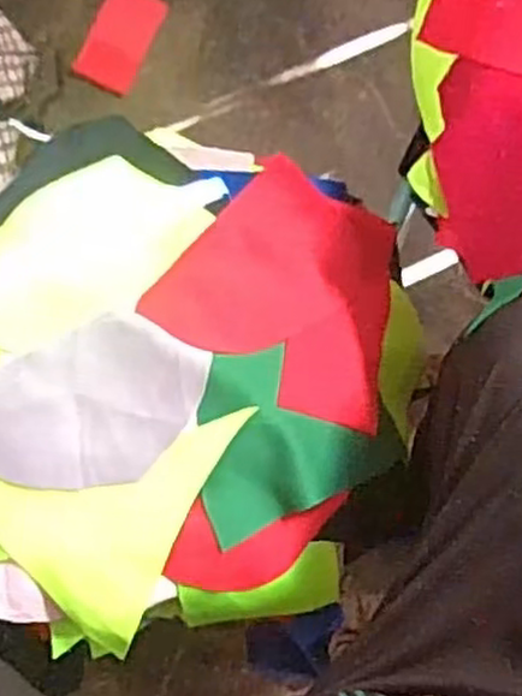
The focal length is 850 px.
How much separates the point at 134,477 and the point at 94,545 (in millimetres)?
53

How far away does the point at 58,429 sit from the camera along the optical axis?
1.939 ft

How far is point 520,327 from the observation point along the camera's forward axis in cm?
50.7

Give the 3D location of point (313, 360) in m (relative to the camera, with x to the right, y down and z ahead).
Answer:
(0.038, 0.010, 0.597)

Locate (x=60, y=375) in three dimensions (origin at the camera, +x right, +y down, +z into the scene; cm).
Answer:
(-12.9, 2.2, 59.5)

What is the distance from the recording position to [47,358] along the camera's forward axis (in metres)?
0.60

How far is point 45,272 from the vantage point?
2.004 feet

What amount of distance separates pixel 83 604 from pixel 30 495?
8.1cm

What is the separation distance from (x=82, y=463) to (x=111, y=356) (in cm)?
7.4

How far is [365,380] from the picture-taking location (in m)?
0.62

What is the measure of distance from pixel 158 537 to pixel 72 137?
0.30 m

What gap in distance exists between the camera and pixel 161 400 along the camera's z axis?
58.9 centimetres

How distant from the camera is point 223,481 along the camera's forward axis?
22.91 inches

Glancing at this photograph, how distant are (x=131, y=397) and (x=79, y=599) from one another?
0.467 ft

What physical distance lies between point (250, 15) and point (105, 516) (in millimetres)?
742

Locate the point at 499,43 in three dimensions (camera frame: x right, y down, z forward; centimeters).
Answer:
(15.5, -19.1, 56.5)

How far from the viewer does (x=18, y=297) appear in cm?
60.6

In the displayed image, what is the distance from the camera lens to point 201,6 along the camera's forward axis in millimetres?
1126
